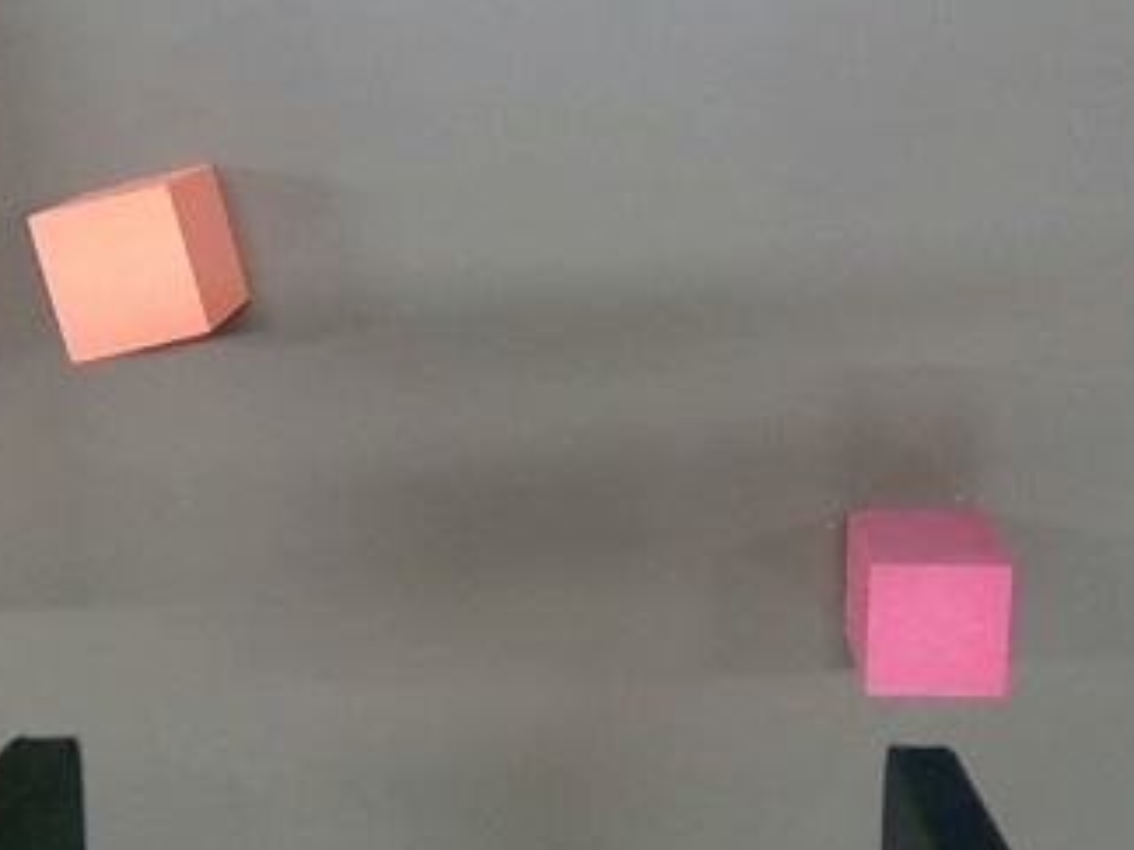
(1) Find the distance between the block @ (x=138, y=257) and the camera.
[A] 0.94 metres
[B] 0.54 metres
Solution: [B]
(2) teleop here, will the block @ (x=138, y=257) fit between the pads at 0.032 metres open?
[A] Yes
[B] No
Solution: [B]
